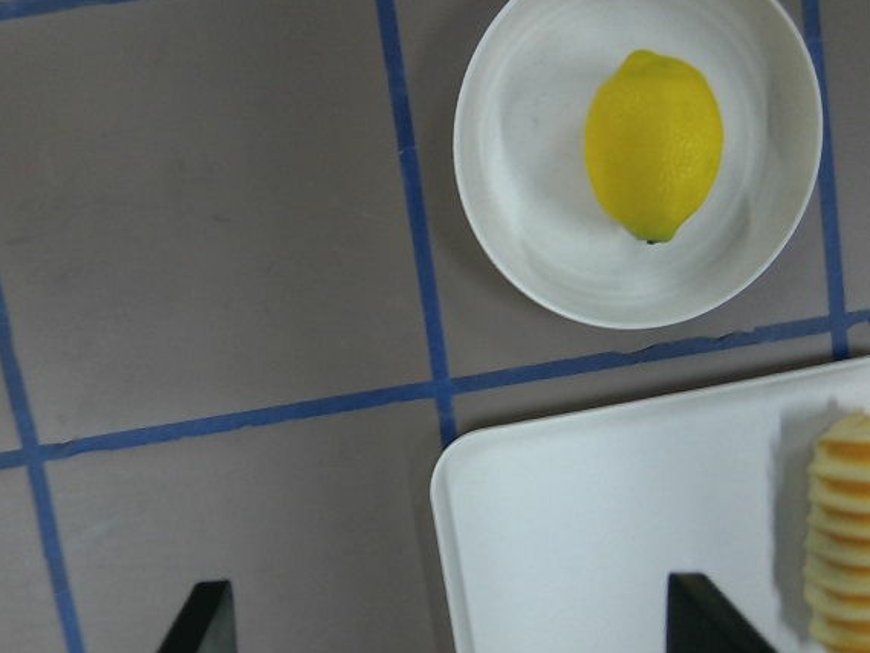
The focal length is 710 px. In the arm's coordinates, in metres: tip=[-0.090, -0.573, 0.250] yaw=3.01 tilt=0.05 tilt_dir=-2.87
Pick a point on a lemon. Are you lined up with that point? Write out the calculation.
Lemon: at (653, 153)
Where the gripper would land: (396, 404)
Error right in the image ~ 0.122 m
Error up in the image ~ 0.131 m
Image right, in the arm's axes = (cos(yaw), sin(yaw)) = (cos(3.01), sin(3.01)) = (-0.991, 0.131)
Image up, in the arm's axes = (-sin(yaw), cos(yaw)) = (-0.131, -0.991)
Move = error right * image right + error up * image up = 0.122 * (-0.991, 0.131) + 0.131 * (-0.131, -0.991) = (-0.138, -0.114) m
Target = tip + move = (-0.090, -0.573) + (-0.138, -0.114) = (-0.228, -0.687) m
Distance to move = sqrt((-0.138)**2 + (-0.114)**2) = 0.179 m
Lined up (within 0.02 m)? 0.179 >= 0.02, so no
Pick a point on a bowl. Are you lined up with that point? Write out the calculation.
Bowl: at (568, 29)
Where the gripper would land: (396, 404)
Error right in the image ~ 0.095 m
Error up in the image ~ 0.206 m
Image right, in the arm's axes = (cos(yaw), sin(yaw)) = (cos(3.01), sin(3.01)) = (-0.991, 0.131)
Image up, in the arm's axes = (-sin(yaw), cos(yaw)) = (-0.131, -0.991)
Move = error right * image right + error up * image up = 0.095 * (-0.991, 0.131) + 0.206 * (-0.131, -0.991) = (-0.121, -0.192) m
Target = tip + move = (-0.090, -0.573) + (-0.121, -0.192) = (-0.211, -0.765) m
Distance to move = sqrt((-0.121)**2 + (-0.192)**2) = 0.227 m
Lined up (within 0.02 m)? 0.227 >= 0.02, so no
